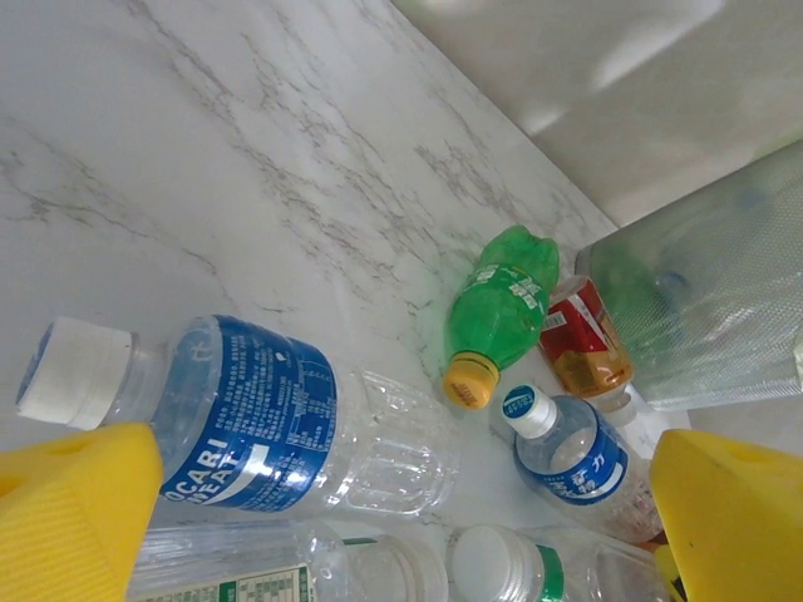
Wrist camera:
Which is farther from the gripper's fingertips, the yellow cap seen at 472,375 or the green bottle seen at 497,314? -> green bottle
Seen from the wrist camera, is moving the blue label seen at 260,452 toward the yellow cap seen at 472,375 a move to the right or to the left? -> right
In the picture, would the blue-labelled bottle seen at 266,425 be moved right or left to get to the yellow cap seen at 472,375? -> right
As seen in the frame, should the blue label be carried up or down to reach the green bottle seen at 497,314? -> up
In the photo, compared with the green bottle seen at 497,314, is the blue-labelled bottle seen at 266,425 down or up? -> down
Depth from the camera, the blue-labelled bottle seen at 266,425 as reference: is the yellow cap seen at 472,375 farther or closer? -> farther
